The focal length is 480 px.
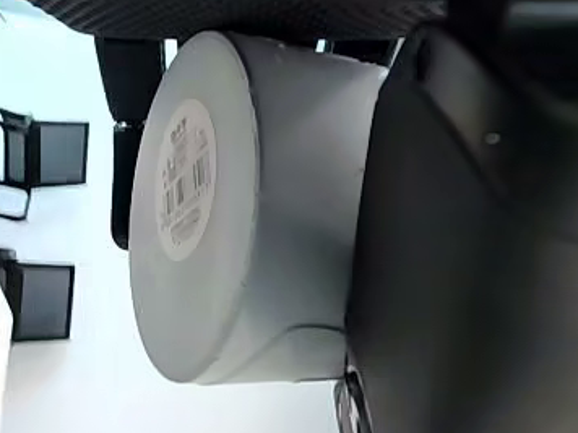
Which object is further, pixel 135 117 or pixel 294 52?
pixel 135 117

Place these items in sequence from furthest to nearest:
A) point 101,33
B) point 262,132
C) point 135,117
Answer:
point 135,117 → point 101,33 → point 262,132

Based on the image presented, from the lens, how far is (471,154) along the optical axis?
0.152 feet

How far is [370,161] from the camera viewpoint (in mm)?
63

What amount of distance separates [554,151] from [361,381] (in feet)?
0.14

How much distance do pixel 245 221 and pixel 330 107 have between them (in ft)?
0.07

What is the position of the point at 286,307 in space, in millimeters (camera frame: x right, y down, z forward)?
(0, 13, 70)

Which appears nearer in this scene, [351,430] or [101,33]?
[351,430]

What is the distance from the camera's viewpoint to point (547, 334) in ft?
0.16

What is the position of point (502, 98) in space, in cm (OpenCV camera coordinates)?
(1.9, -1.0, 4.4)

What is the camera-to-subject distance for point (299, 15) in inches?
2.99

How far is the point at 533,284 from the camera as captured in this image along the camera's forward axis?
4.6 centimetres

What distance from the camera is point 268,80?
0.07 meters

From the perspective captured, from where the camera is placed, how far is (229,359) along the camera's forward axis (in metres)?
0.07

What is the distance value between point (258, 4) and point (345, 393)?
0.06 metres

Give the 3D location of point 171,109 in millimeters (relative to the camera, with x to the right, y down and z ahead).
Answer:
(-23, -21, 91)

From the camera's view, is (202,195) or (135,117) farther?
(135,117)

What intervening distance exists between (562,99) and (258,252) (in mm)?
40

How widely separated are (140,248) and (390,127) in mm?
61

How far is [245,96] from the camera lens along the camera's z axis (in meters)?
0.07

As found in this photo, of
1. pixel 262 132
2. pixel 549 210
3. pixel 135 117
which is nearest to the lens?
pixel 549 210

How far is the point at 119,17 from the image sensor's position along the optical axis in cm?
8.2
